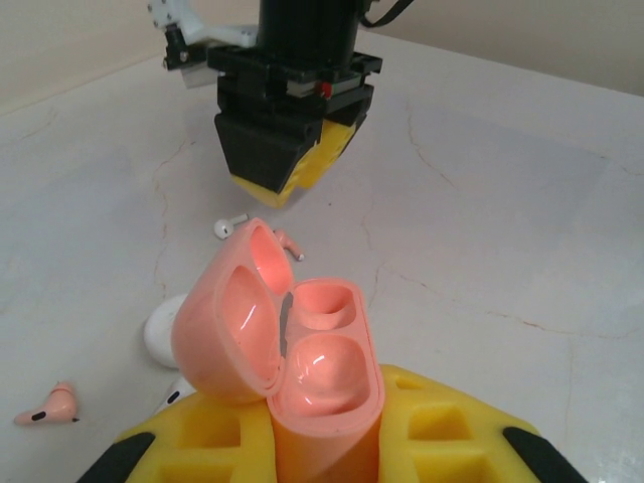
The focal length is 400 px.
The distance from the camera to the spot at (328, 324) is 0.093 metres.
Measured in 3D, the distance from the spot at (462, 199) to the spot at (285, 407) is 0.323 metres.
In this image, the depth of the spot at (285, 407) is roughly 0.069 metres.
The range from the camera to the spot at (40, 319) is 0.266 metres.
From the camera's viewpoint, the farther of the spot at (15, 284) and the spot at (85, 360) is the spot at (15, 284).
